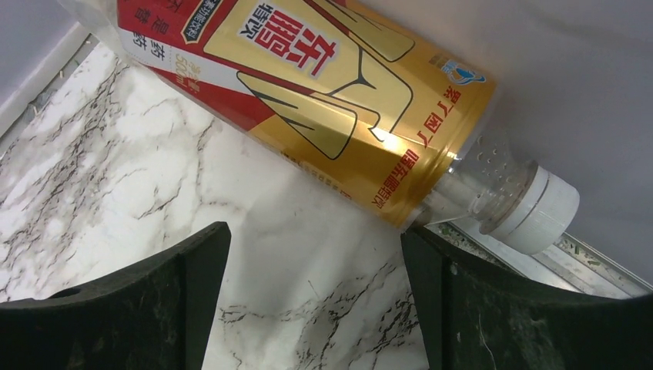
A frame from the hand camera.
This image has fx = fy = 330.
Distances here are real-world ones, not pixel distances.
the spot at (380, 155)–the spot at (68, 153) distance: 7.6 inches
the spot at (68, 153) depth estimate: 7.7 inches
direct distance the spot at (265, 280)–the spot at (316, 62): 4.0 inches
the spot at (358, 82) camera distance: 4.3 inches
